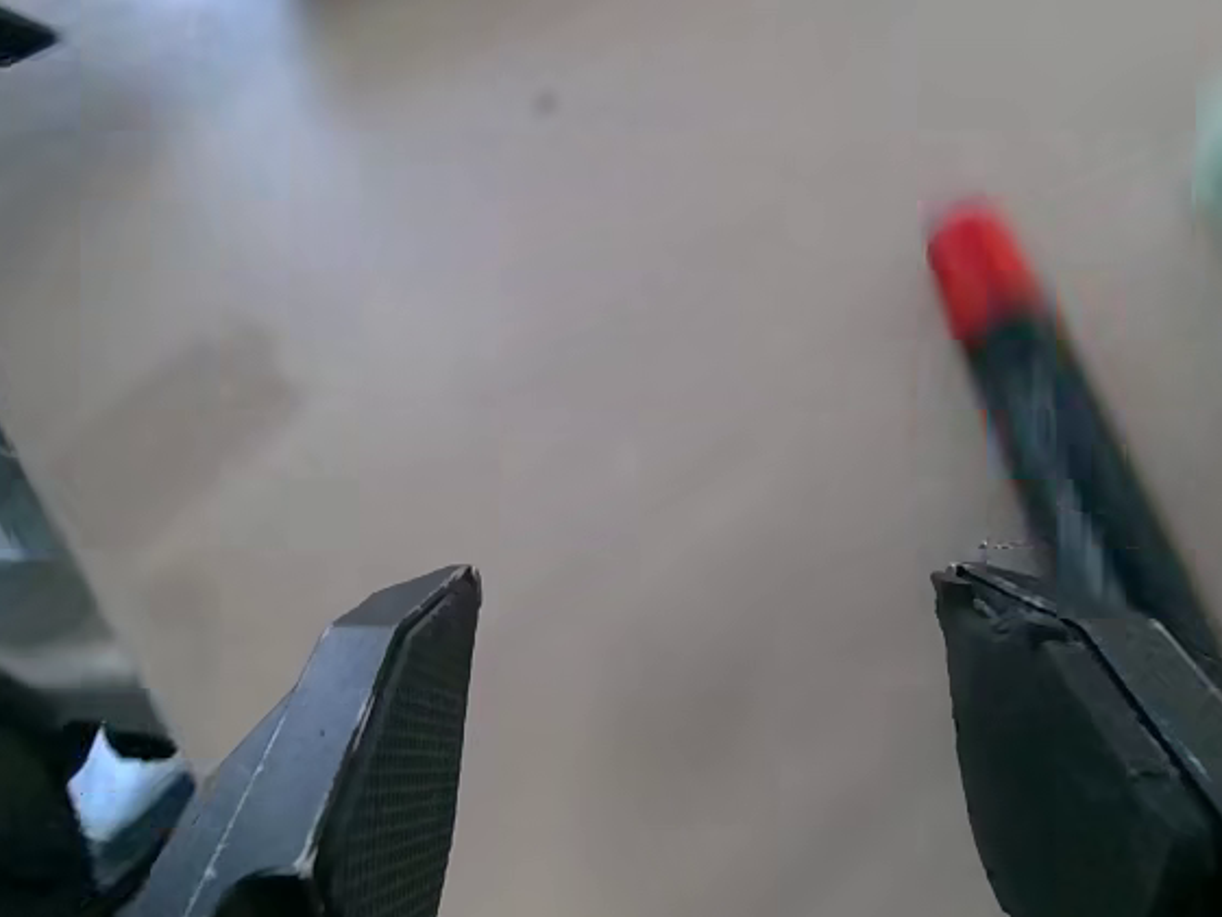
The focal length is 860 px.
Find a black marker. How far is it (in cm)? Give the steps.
Position in the image: (1042, 441)
Edges: (1022, 509), (1127, 456)
Apparent size = sqrt((1127 - 1022)^2 + (509 - 456)^2) = 118 px
True size: about 2.3 cm
Distance from the camera = focal length * true size / apparent size = 860 * 2.3 / 118 = 16.8 cm
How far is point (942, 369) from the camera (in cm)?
18.7
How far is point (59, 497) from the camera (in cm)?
23.5
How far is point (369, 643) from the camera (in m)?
0.074
